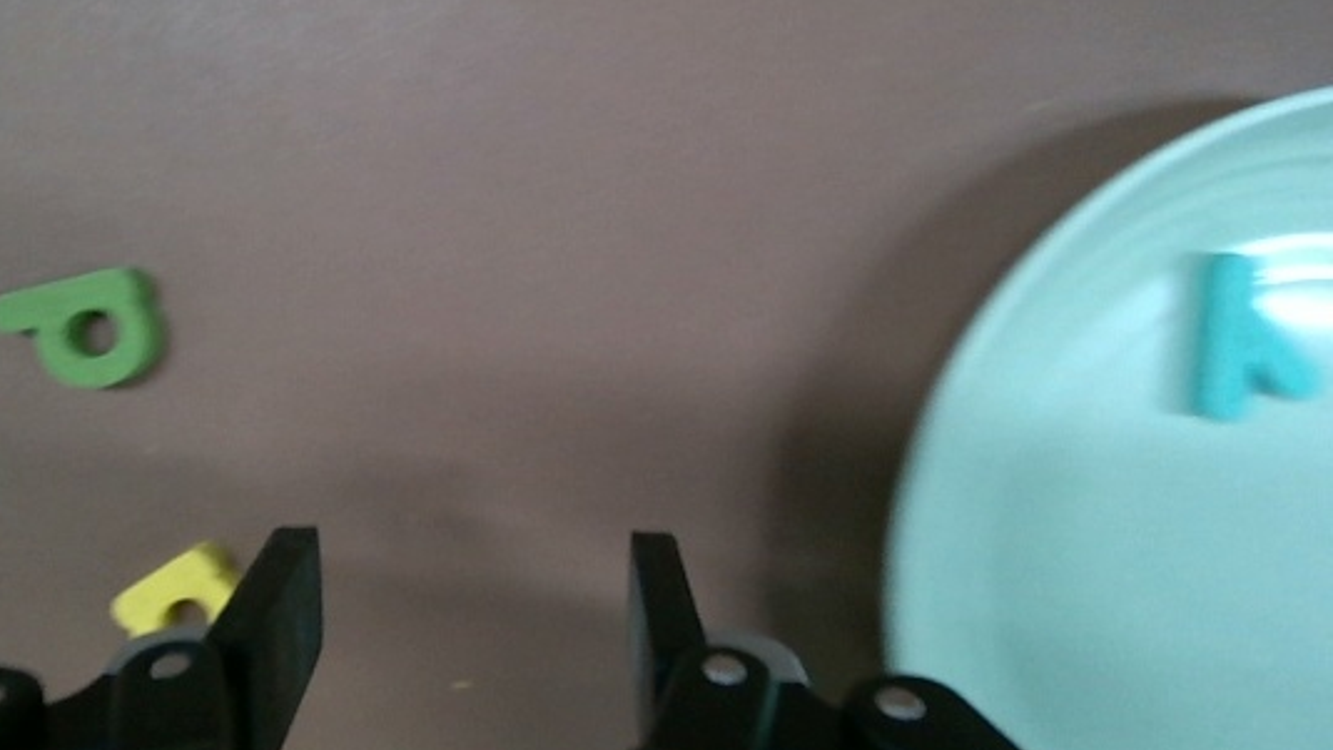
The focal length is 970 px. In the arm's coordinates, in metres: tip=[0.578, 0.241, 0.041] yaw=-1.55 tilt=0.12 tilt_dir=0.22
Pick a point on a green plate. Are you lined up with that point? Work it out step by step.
Green plate: at (1114, 554)
Going straight down, the gripper lands at: (496, 506)
Error right in the image ≈ 0.130 m
Error up in the image ≈ -0.010 m
Image right, in the arm's axes = (cos(yaw), sin(yaw)) = (cos(-1.55), sin(-1.55)) = (0.021, -1.000)
Image up, in the arm's axes = (-sin(yaw), cos(yaw)) = (1.000, 0.021)
Move = error right × image right + error up × image up = 0.130 × (0.021, -1.000) + (-0.010) × (1.000, 0.021) = (-0.007, -0.130) m
Goal = tip + move = (0.578, 0.241) + (-0.007, -0.130) = (0.571, 0.111) m
Length of the move = √((-0.007)² + (-0.130)²) = 0.130 m
Lined up (within 0.02 m)? 0.130 ≥ 0.02, so no
